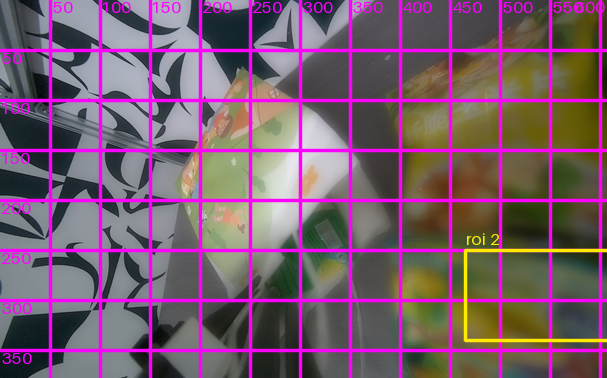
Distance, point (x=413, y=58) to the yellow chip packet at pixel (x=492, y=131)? Approximately 14.9 cm.
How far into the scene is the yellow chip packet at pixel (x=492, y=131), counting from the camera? Approximately 13.8 cm.
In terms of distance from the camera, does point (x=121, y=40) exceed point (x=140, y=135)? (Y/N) N.
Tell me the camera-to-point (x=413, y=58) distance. Approximately 24.2 cm.
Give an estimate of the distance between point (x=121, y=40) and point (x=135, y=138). Approximately 36.6 cm.
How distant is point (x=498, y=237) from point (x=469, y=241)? Approximately 1.5 cm.
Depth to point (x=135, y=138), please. Approximately 70.9 cm.
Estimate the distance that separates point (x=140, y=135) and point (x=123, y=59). Approximately 29.2 cm.
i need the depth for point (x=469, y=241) Approximately 15.3 cm.
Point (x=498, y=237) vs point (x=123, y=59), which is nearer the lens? Point (x=498, y=237).
